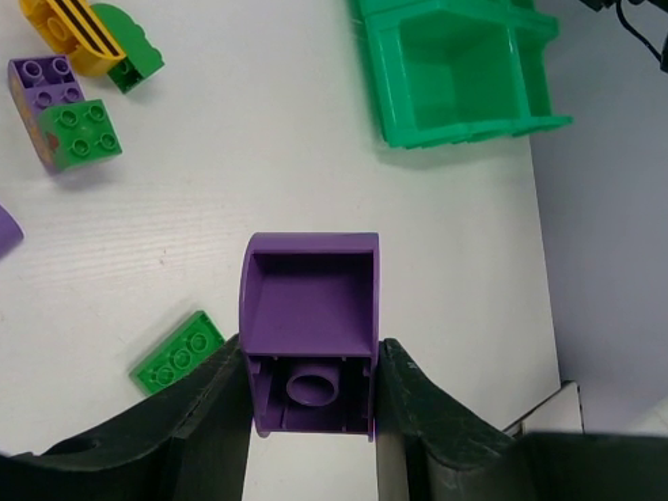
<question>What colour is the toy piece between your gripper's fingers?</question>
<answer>Purple</answer>
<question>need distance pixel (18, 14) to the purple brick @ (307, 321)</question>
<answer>11.5 inches</answer>
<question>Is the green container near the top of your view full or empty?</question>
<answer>The part of it in view looks empty.</answer>
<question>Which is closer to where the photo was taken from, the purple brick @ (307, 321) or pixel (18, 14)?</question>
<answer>the purple brick @ (307, 321)</answer>
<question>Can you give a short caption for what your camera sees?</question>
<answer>Toy bricks on a pale tabletop</answer>
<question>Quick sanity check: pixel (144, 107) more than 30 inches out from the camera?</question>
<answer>no</answer>
